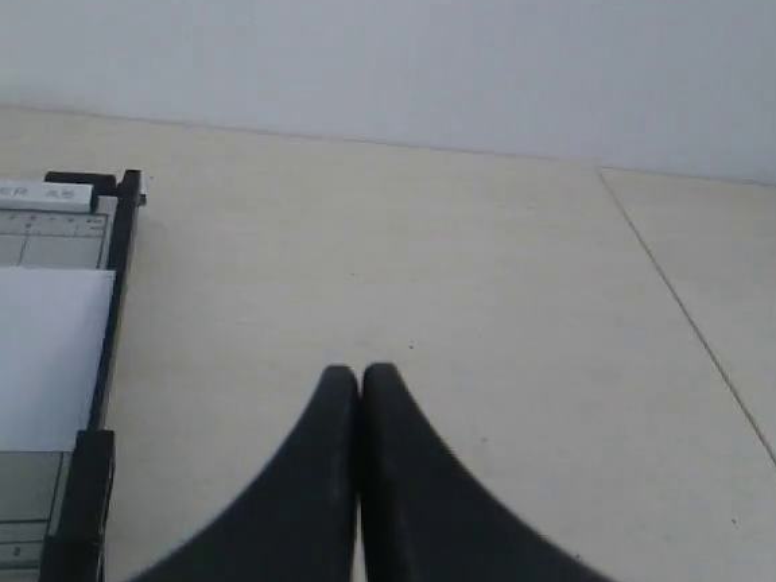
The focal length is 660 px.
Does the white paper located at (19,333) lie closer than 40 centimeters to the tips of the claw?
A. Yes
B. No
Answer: A
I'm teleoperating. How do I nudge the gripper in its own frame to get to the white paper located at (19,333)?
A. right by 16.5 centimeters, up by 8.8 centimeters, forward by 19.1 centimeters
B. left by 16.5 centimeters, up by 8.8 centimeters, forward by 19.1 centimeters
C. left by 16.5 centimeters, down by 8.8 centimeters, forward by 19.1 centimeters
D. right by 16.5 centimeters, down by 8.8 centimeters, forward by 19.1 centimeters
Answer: C
